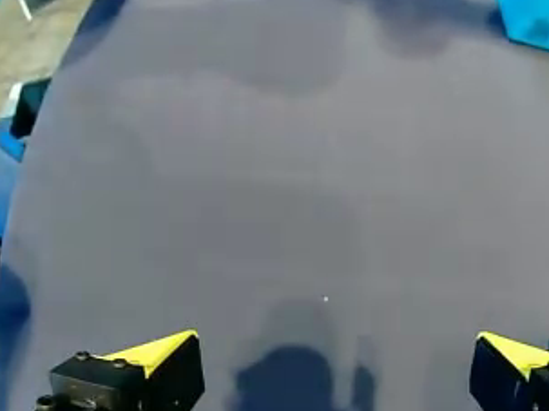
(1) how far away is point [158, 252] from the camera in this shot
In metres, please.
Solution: 0.376 m
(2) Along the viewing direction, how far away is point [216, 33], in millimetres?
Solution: 458 mm
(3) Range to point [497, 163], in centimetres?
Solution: 37.6 cm
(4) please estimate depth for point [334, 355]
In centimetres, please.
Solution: 33.2 cm
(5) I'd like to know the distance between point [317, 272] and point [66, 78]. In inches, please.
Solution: 16.8 in
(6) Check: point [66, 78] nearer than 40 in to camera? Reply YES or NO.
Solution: YES
